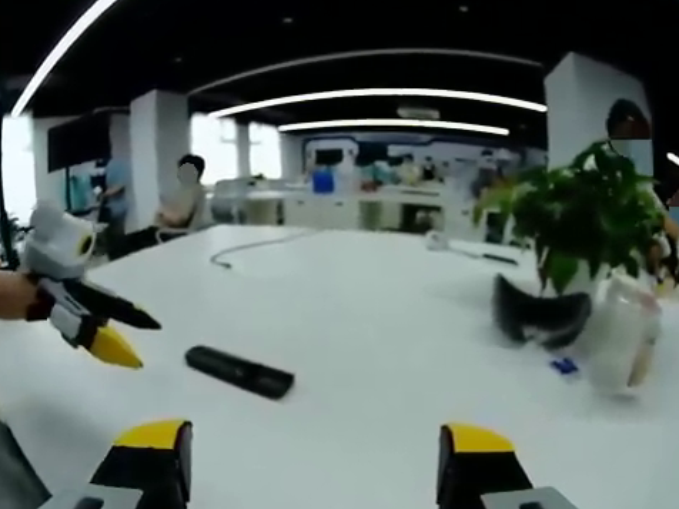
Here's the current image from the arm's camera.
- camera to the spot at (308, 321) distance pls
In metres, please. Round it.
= 0.47
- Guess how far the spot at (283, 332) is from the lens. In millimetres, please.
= 435
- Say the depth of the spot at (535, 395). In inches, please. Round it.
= 11
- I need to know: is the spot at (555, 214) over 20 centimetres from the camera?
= yes
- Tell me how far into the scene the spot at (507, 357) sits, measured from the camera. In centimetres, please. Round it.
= 36
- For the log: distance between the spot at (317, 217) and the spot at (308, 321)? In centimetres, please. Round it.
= 252
